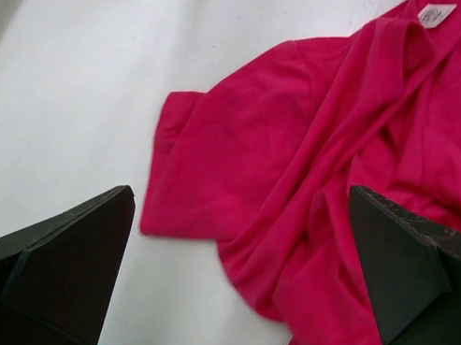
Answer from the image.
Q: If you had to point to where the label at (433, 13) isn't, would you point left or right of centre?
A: left
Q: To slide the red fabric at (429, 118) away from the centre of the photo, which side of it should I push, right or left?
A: left
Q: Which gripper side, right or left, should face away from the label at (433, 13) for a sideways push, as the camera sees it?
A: left
